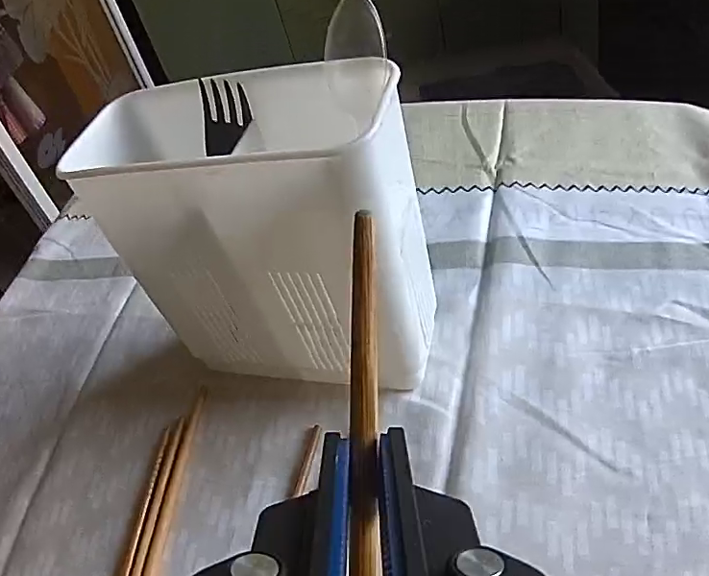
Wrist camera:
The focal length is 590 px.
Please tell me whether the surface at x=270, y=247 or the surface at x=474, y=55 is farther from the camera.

the surface at x=474, y=55

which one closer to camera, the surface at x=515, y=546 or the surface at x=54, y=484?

the surface at x=515, y=546

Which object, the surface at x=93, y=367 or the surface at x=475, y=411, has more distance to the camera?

the surface at x=93, y=367

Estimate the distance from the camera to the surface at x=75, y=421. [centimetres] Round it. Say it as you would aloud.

thirty-four centimetres

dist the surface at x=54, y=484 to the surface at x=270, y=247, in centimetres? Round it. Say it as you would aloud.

twenty-one centimetres

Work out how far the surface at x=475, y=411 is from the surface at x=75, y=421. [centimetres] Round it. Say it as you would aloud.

twenty-four centimetres

